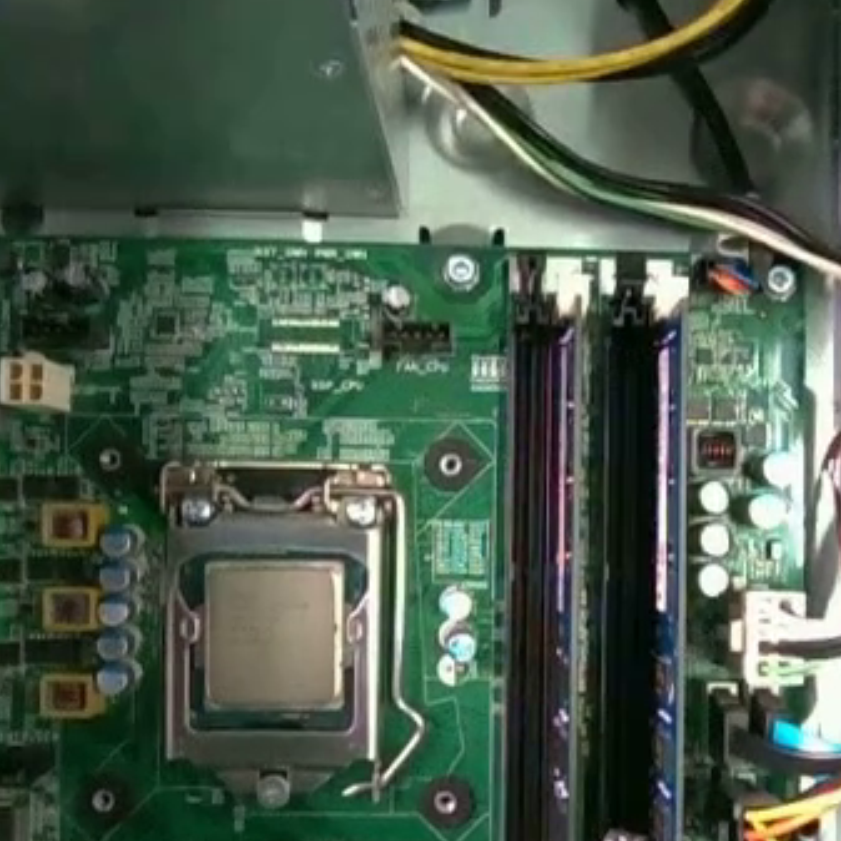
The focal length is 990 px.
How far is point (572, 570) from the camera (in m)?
0.21
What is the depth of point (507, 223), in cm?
23.2
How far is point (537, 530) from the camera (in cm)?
21.8
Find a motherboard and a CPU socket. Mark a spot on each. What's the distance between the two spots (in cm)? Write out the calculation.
Motherboard: pixel (215, 600), depth ≈ 21.3 cm
CPU socket: pixel (288, 600), depth ≈ 21.3 cm
Gap in the image plane ≈ 1.5 cm
Depth gap = 21.3 - 21.3 = 0.0 cm
Straight-line distance = sqrt(gap in the image plane^2 + depth gap^2) = sqrt(1.5^2 + 0.0^2) = 1.5 cm
